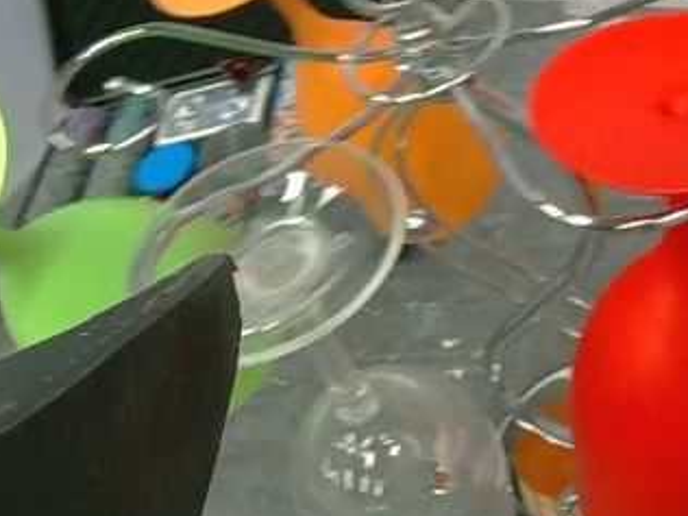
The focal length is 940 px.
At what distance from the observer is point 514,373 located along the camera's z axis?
591 mm

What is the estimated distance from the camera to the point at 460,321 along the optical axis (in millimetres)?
632

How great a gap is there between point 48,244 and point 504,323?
0.356m

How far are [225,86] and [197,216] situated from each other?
57.0 centimetres

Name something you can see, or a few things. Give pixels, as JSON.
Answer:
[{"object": "glossy red wine glass", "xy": [684, 379]}]

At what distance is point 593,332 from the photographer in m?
0.276

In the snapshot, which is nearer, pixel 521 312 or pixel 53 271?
pixel 53 271

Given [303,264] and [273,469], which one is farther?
[273,469]

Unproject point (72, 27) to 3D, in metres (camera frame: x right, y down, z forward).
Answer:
(-0.239, -0.209, 0.887)

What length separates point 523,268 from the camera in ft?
2.055

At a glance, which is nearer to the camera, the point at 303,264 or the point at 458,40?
the point at 303,264

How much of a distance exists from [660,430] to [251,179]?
0.135 metres

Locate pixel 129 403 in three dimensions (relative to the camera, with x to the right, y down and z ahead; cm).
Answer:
(-2.3, 1.6, 11.5)

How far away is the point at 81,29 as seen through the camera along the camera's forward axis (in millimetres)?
884

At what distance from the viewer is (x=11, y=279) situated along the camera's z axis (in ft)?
1.066

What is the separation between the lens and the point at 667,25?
0.237 meters

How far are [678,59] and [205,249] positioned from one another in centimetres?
13.0

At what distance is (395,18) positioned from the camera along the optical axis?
0.971 feet
